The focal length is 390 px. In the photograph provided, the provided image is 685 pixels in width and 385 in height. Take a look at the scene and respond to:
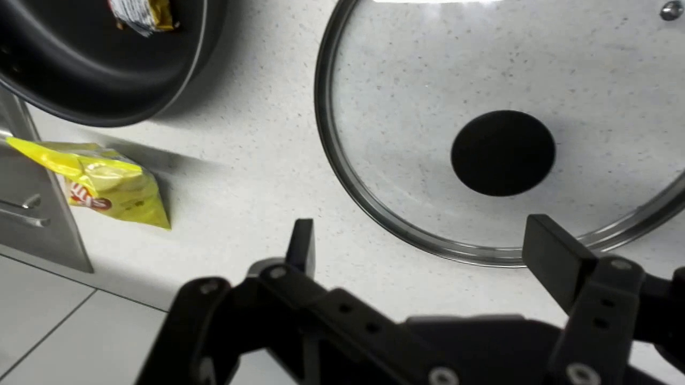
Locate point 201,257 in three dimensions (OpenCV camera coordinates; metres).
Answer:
(-0.180, 0.081, 0.492)

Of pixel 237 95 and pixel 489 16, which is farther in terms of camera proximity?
pixel 237 95

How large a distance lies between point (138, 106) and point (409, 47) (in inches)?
9.06

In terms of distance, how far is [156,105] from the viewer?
31.3 centimetres

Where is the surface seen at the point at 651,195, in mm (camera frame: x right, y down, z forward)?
(223, 2, 287)

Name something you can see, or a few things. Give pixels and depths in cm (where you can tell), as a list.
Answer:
- round glass lid [396,106]
- black knob [503,153]: 23.7 cm

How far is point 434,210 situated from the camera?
13.78 inches

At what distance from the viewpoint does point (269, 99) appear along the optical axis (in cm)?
34.2

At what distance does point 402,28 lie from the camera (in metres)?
0.278

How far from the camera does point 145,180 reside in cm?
38.0

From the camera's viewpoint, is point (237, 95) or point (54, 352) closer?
point (237, 95)

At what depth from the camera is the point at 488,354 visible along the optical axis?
0.285 feet

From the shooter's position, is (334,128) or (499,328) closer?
(499,328)

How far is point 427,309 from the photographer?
0.420 meters

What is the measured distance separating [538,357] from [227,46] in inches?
12.66

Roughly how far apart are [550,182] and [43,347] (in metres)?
0.682

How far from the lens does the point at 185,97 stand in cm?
36.8

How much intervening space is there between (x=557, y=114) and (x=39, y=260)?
2.497ft
